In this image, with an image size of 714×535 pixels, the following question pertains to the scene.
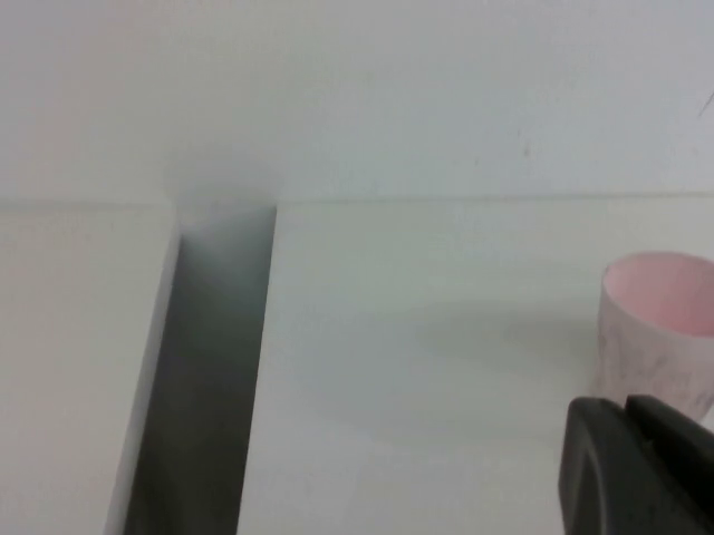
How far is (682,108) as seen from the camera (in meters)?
0.59

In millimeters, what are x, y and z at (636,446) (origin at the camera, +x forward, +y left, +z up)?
(91, -38, -23)

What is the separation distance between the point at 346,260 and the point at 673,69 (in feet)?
1.03

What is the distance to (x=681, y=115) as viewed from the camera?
1.933 feet

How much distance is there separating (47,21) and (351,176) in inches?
10.69

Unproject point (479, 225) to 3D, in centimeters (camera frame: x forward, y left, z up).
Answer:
(60.4, -11.3, 4.6)

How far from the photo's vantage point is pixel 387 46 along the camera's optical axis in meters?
0.54

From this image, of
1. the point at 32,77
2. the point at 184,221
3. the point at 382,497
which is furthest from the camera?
the point at 184,221

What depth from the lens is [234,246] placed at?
648 mm

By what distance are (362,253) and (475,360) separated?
15.7 cm

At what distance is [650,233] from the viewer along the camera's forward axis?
58.9 cm

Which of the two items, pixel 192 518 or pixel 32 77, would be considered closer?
pixel 32 77

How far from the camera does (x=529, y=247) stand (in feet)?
1.88

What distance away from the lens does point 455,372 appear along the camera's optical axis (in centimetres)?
44.2

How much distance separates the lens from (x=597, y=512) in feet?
0.30

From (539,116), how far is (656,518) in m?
0.55

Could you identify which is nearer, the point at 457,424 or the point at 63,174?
the point at 457,424

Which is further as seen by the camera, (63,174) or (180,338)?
(180,338)

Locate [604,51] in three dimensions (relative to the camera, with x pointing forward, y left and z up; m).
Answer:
(0.552, -0.204, 0.183)

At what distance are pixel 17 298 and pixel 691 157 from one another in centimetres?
58.3

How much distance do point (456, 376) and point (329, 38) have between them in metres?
0.28

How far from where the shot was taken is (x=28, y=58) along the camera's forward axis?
0.54 metres

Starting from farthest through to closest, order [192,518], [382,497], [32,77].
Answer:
[192,518] → [32,77] → [382,497]
